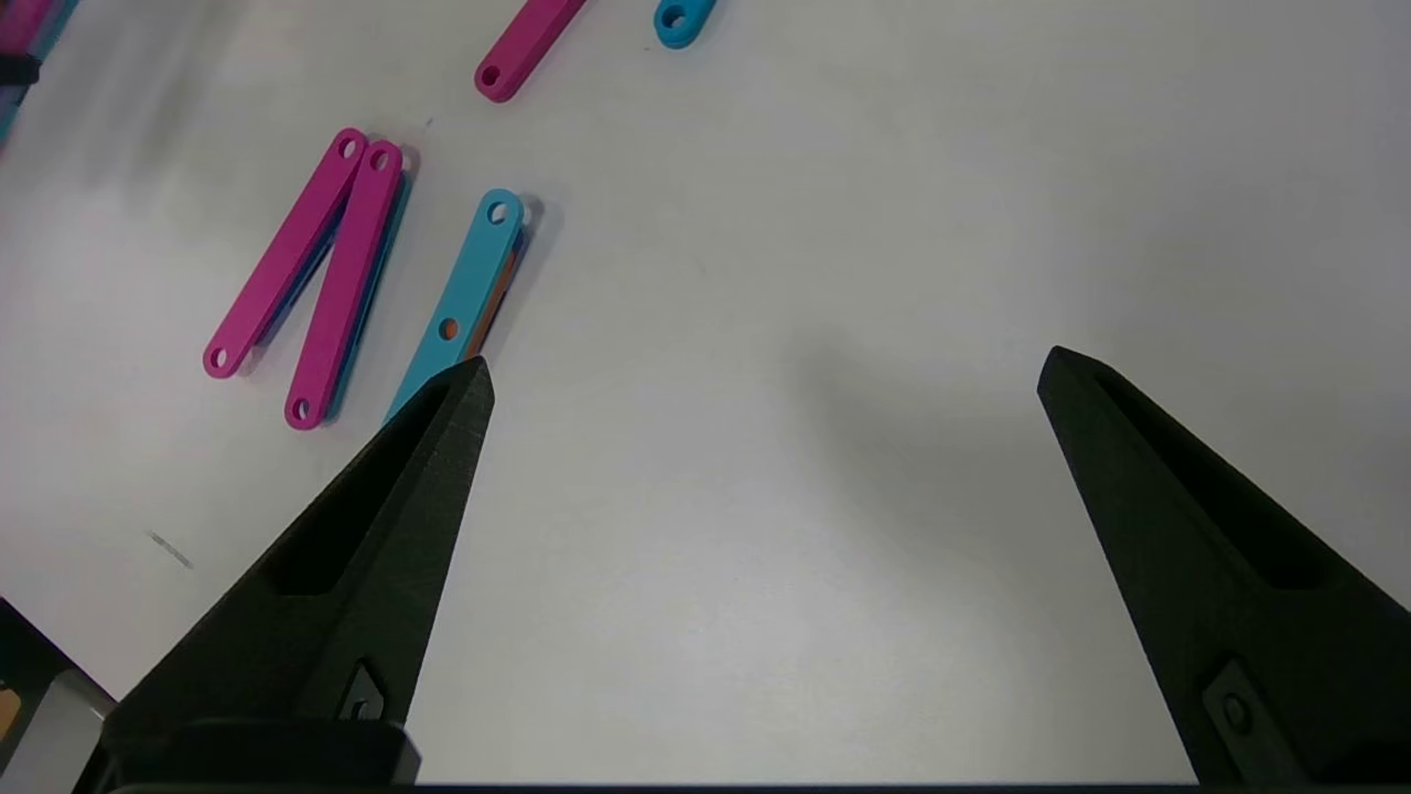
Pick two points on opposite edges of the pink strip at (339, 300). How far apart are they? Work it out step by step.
Real size ≈ 12.8 cm
Endpoints: (300, 429), (388, 142)
Size in the image = √((388 − 300)² + (429 − 142)²) = 300 px
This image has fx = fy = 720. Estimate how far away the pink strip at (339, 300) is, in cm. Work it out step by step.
Distance = focal length × real size / size in the image = 720 × 12.8 / 300 = 30.7 cm
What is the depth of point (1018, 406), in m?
0.23
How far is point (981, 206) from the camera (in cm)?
24.0
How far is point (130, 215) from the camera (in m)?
0.37
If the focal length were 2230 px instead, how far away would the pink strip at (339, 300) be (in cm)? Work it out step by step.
Distance = focal length × real size / size in the image = 2230 × 12.8 / 300 = 95.1 cm
